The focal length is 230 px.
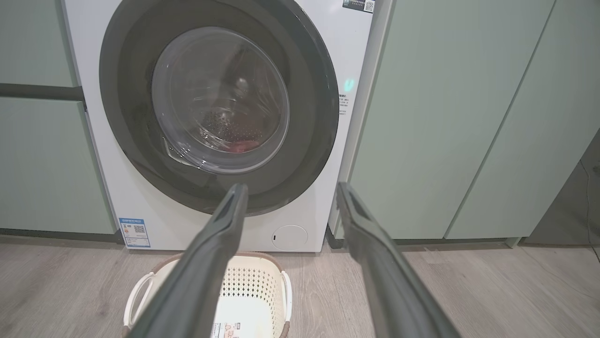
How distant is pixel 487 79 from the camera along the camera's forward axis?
570mm

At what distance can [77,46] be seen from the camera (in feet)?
1.42

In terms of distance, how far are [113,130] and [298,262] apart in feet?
2.03

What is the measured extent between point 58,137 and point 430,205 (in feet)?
3.37

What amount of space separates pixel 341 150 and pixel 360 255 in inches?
20.81

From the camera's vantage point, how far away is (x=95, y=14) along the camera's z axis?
0.41 metres

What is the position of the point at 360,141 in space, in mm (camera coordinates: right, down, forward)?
(161, -53, 600)

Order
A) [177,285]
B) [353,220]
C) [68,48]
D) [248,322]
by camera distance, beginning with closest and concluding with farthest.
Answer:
[177,285] → [353,220] → [68,48] → [248,322]

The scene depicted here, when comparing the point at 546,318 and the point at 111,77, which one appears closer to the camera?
the point at 111,77

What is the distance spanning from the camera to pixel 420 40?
506 millimetres

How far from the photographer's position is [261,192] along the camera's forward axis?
1.923 feet

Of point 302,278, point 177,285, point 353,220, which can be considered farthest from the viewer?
point 302,278

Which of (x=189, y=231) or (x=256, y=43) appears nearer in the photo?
(x=256, y=43)

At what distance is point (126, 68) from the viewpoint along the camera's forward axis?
44.5cm

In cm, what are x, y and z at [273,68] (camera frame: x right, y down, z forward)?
(-5.3, -19.4, 48.2)

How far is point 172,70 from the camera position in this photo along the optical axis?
49.1 cm

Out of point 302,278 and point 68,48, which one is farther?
point 302,278

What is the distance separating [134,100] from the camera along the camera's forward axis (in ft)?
1.58

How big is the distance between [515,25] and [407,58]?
0.29m

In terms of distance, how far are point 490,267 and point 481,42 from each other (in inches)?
31.23

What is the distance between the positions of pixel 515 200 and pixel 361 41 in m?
0.80

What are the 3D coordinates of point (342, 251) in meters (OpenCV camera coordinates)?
(0.156, 0.321, 0.821)

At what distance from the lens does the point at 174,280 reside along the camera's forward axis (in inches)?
2.45
